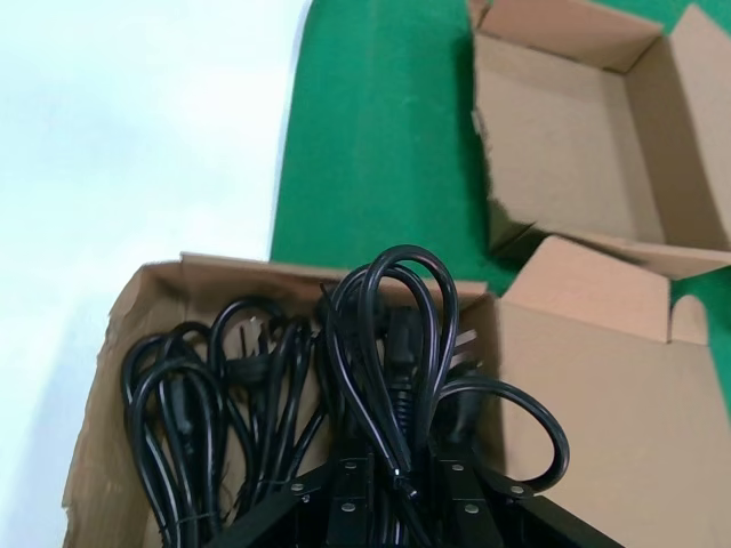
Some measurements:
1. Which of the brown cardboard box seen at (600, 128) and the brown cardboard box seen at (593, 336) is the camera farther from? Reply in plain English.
Farther: the brown cardboard box seen at (600, 128)
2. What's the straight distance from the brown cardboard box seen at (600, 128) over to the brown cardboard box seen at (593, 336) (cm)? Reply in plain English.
~23.6 cm
